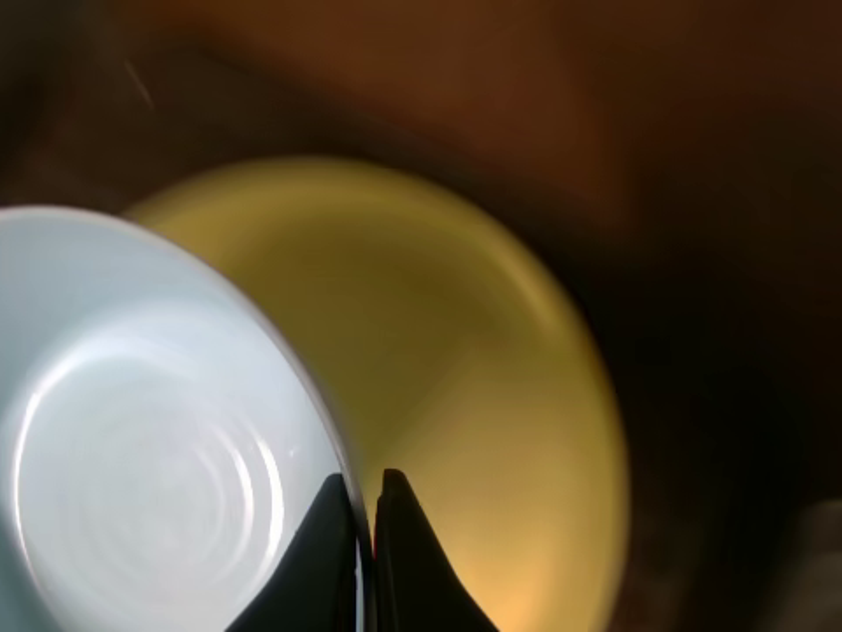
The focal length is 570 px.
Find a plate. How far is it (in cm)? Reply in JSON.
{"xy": [504, 387], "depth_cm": 18.6}
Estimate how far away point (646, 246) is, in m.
0.202
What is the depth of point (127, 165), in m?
0.215
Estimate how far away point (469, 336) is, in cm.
19.2
